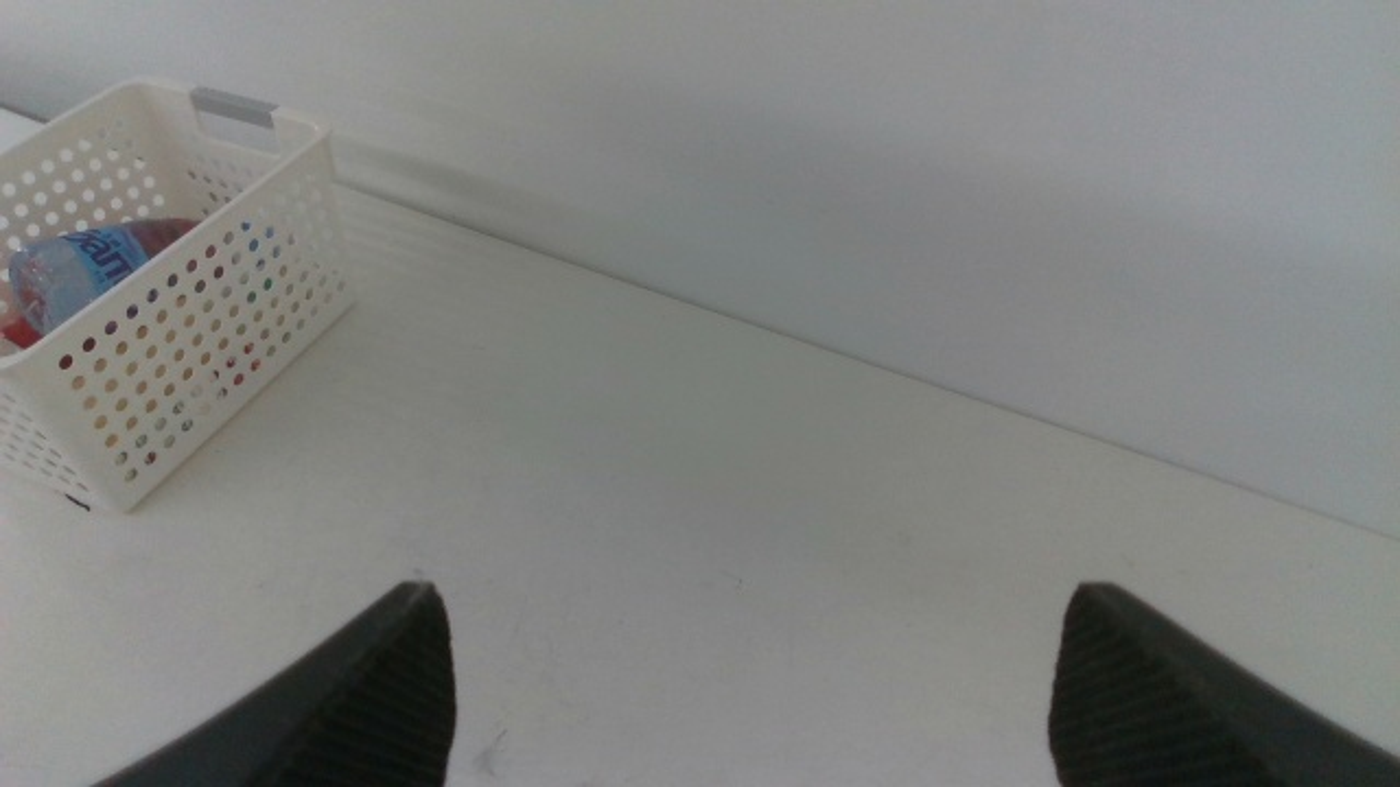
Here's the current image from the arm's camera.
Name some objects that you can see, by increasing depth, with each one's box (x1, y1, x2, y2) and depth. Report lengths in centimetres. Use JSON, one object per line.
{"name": "white plastic basket", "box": [0, 81, 352, 512], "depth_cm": 56.3}
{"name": "plastic bottle", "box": [0, 219, 197, 348], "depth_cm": 62.3}

